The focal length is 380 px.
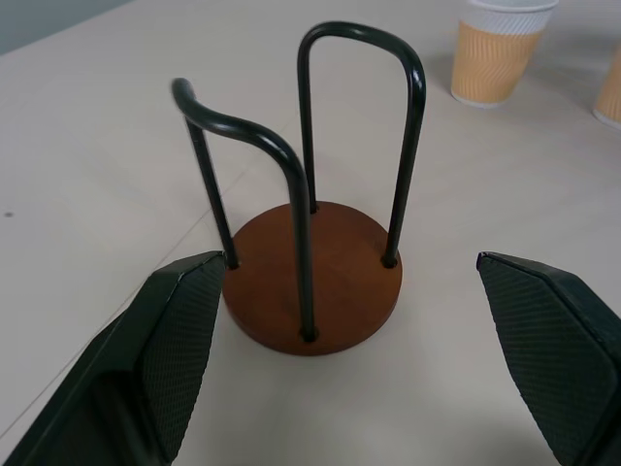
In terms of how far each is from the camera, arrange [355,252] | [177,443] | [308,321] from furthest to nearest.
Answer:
[355,252]
[308,321]
[177,443]

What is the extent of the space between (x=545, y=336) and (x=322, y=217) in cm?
16.6

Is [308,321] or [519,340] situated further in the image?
[308,321]

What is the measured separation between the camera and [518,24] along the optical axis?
280 mm

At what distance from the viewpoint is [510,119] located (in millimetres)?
327

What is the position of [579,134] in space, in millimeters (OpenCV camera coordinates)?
(219, -82, 308)

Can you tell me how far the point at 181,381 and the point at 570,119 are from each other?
37.2cm

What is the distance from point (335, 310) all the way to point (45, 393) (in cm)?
14.7

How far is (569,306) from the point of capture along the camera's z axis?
6.8cm

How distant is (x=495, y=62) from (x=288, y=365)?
0.928 ft

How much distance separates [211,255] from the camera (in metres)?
0.097

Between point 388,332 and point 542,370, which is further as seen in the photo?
point 388,332

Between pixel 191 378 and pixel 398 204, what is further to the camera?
pixel 398 204

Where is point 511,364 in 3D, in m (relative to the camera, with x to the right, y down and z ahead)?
(0.046, 0.030, 0.087)

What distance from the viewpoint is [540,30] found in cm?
29.1

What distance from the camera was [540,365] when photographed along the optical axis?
0.248ft

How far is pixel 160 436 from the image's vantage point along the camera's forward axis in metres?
0.066

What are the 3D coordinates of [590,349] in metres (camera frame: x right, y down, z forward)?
(0.046, 0.019, 0.062)

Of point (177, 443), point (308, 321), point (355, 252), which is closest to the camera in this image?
point (177, 443)

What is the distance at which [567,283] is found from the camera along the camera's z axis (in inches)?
2.90

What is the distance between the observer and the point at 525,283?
8.2cm

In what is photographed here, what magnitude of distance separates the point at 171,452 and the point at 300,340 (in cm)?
11.0
